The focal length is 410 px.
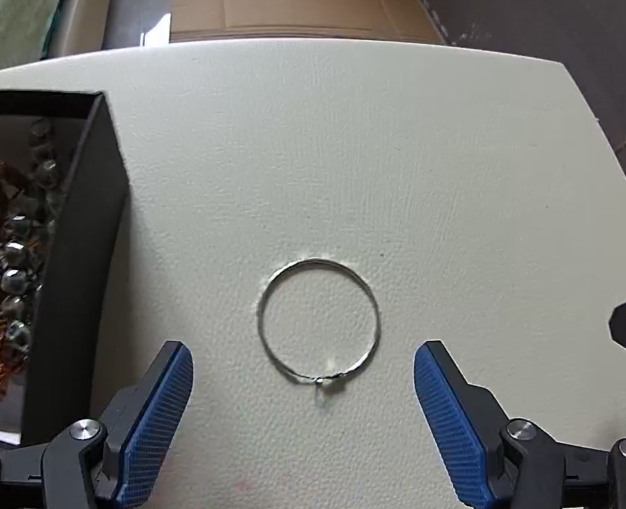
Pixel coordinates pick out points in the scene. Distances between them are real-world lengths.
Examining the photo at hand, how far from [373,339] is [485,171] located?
0.378 ft

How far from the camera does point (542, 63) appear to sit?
0.262m

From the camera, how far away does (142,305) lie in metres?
0.151

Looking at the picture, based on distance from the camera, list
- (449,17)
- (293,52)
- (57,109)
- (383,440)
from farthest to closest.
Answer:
(449,17)
(293,52)
(383,440)
(57,109)

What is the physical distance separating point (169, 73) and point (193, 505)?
0.201m

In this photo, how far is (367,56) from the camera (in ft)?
0.730

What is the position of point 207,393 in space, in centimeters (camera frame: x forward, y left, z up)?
(14.5, 3.9, -5.2)

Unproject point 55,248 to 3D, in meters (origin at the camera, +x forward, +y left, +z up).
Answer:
(0.095, 0.069, 0.001)

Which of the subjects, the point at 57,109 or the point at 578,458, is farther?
the point at 57,109

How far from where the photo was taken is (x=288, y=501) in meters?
0.136

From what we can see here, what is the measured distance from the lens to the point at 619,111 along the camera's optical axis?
1.650 feet

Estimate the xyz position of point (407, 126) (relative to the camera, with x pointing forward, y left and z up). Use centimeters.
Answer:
(20.9, -5.1, 6.8)

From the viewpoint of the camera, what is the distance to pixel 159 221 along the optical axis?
0.538 ft

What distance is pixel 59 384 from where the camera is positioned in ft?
0.328

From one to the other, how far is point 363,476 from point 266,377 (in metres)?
0.056

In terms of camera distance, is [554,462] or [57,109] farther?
[57,109]

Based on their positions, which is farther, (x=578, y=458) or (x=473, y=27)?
(x=473, y=27)

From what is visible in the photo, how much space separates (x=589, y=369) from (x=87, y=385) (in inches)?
9.41

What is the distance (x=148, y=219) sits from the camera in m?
0.163

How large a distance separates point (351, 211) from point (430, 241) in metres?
0.040

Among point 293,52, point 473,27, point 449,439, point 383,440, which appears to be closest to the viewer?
point 449,439

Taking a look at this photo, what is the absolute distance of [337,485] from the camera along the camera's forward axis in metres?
0.142

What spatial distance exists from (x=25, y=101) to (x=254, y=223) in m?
0.106
